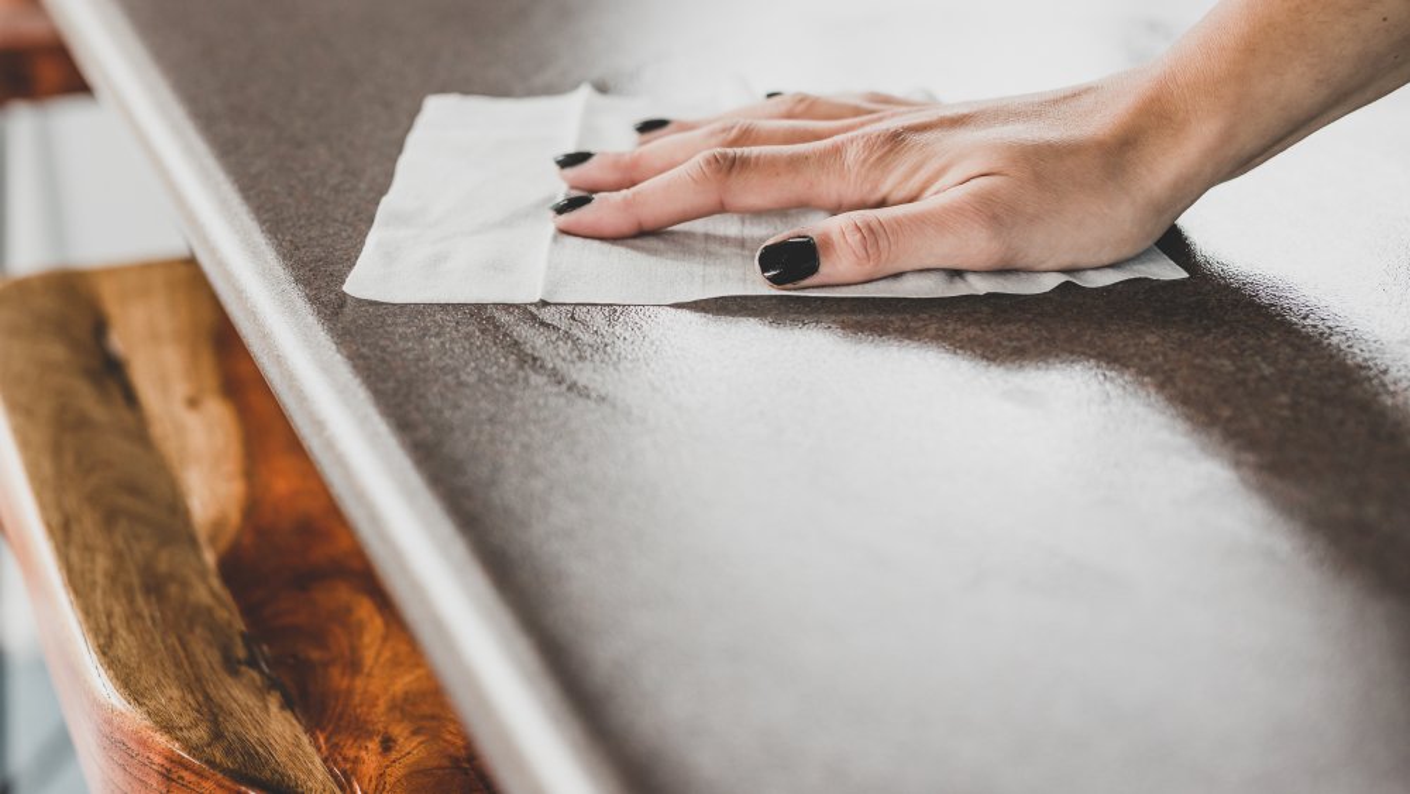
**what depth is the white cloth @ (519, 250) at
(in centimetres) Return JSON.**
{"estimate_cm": 48.7}

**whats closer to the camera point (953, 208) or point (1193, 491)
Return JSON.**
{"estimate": "point (1193, 491)"}

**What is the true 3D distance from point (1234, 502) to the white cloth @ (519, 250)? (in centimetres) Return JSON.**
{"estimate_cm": 19.8}

